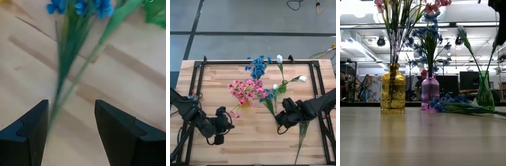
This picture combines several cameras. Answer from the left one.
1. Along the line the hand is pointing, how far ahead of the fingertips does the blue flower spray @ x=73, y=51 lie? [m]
The blue flower spray @ x=73, y=51: 0.150 m.
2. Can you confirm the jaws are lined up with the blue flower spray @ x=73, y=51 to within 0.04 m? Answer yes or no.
yes
